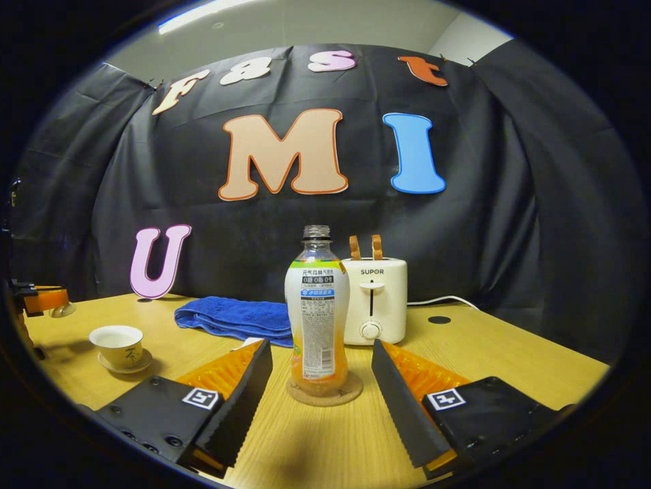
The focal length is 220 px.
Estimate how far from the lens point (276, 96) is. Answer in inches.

The depth is 24.1 inches.

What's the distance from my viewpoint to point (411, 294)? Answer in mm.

Roughly 580 millimeters from the viewpoint.

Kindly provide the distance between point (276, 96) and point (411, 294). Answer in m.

0.898 meters or so.

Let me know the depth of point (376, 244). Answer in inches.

I'd say 17.2 inches.

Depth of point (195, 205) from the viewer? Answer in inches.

I'd estimate 24.9 inches.

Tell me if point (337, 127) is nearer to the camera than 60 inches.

Yep.

